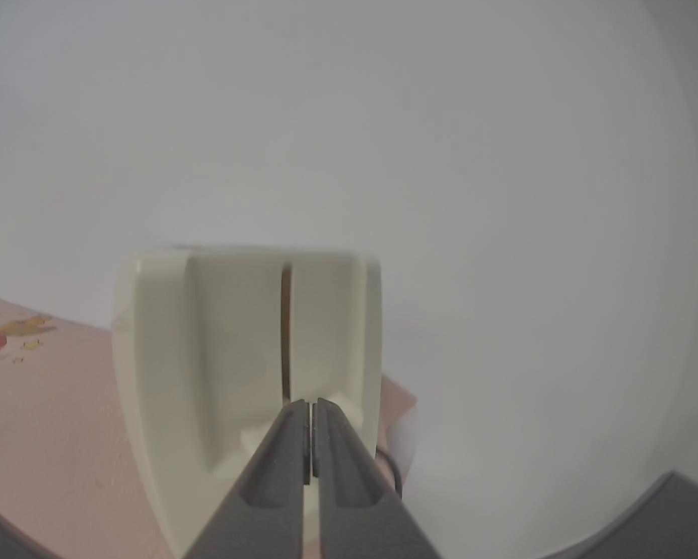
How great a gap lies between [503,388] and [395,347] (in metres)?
0.18

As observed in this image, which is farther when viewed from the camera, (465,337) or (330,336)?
(465,337)

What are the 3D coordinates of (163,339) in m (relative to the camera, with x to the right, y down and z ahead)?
(-0.056, 0.019, 0.068)

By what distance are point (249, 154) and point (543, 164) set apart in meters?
0.42

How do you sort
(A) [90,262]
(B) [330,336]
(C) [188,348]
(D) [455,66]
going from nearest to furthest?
(C) [188,348], (B) [330,336], (D) [455,66], (A) [90,262]

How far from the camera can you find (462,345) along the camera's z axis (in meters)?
0.35

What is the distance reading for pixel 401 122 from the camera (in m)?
0.32

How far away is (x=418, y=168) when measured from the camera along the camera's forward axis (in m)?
0.32

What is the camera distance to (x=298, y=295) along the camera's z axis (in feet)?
0.33

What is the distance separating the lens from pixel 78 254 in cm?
34.1

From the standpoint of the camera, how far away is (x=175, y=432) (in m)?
0.07

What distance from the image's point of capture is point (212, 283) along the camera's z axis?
77 millimetres

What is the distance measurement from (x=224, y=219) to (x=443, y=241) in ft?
0.97

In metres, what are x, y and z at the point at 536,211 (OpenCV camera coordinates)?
(0.263, -0.091, 0.320)

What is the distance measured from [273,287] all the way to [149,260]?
0.04 m

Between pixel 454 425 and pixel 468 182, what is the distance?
350 millimetres

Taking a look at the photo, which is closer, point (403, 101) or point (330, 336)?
point (330, 336)

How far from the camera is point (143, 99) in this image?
0.31 m

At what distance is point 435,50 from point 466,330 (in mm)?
404

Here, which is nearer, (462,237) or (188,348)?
(188,348)

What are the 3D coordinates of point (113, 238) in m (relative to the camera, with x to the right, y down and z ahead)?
(-0.404, -0.069, 0.338)

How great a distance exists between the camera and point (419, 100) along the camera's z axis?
310 millimetres

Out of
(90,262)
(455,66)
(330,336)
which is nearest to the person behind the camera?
(330,336)
